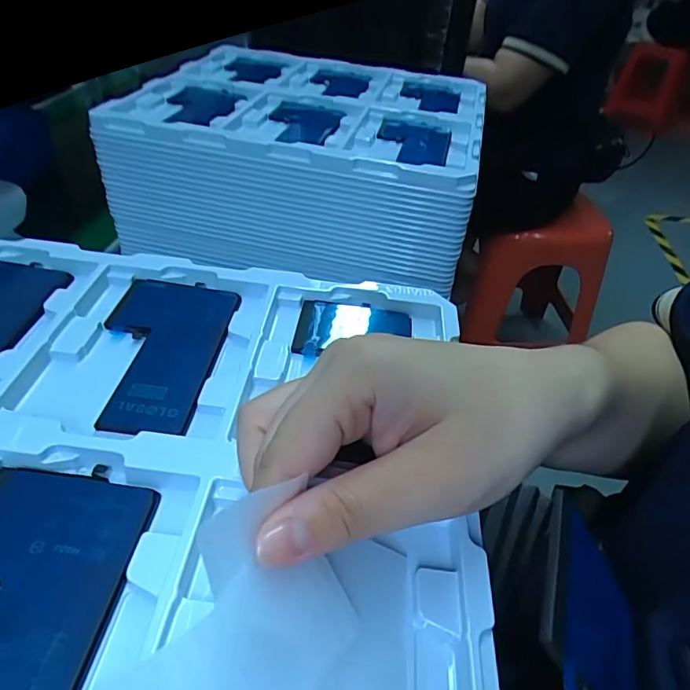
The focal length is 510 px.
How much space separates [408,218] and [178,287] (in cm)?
19.7

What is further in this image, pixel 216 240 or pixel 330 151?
pixel 216 240

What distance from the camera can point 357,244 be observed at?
0.443 m

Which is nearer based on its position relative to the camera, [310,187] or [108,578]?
[108,578]

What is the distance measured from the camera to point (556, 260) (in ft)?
3.755

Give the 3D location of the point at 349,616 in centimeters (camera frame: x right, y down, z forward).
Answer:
(0.1, 8.9, 16.6)

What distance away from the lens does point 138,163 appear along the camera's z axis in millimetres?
443

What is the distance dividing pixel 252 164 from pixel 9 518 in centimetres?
31.1

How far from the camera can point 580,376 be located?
0.194 metres

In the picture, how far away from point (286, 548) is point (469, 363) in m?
0.081

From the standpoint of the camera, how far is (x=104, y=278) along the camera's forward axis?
1.003ft

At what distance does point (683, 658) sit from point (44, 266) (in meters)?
0.368

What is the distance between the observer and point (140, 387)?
0.243 metres

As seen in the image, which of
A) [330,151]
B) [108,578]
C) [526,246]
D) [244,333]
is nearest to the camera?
[108,578]

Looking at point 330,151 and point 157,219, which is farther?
point 157,219

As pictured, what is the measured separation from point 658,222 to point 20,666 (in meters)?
2.380

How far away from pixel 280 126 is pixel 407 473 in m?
0.407

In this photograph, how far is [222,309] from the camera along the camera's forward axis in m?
0.288

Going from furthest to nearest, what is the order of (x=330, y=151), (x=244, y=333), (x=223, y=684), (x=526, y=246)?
(x=526, y=246) → (x=330, y=151) → (x=244, y=333) → (x=223, y=684)

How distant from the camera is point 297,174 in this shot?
0.411 metres

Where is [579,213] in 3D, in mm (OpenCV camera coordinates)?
(546, -306, 1179)

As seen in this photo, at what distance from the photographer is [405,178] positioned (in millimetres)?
387

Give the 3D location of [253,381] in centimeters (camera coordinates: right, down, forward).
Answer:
(-4.6, 1.8, 25.3)
